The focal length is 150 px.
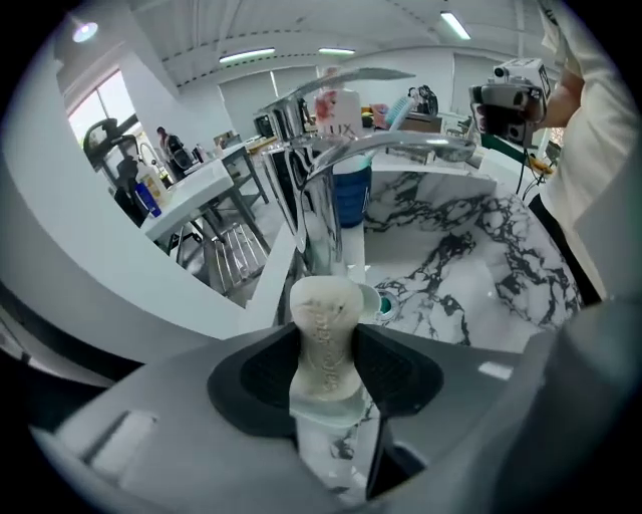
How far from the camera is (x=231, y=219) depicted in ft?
5.536

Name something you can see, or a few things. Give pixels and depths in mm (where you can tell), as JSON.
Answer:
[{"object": "teal drain", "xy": [385, 301], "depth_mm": 282}, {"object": "faucet", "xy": [320, 216]}]

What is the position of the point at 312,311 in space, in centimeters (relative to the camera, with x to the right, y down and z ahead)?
(-0.7, 3.6, 9.1)

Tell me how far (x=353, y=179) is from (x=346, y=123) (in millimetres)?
90

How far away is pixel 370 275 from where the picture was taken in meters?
0.323

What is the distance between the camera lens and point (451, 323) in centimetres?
22.3

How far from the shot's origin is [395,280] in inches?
11.91

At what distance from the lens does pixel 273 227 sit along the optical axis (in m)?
1.486

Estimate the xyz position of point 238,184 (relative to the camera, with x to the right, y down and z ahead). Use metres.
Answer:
(-0.858, -0.712, 1.338)

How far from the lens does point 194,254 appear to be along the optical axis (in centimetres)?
101.5

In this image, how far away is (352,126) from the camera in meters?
0.173

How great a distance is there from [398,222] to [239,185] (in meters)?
1.571

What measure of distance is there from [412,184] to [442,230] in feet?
0.534

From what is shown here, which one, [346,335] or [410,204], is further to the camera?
[410,204]

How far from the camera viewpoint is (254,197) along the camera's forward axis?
1.622m

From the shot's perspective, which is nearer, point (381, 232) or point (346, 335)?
point (346, 335)

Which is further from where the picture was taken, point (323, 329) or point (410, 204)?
point (410, 204)

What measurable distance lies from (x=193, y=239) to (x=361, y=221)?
155.4cm
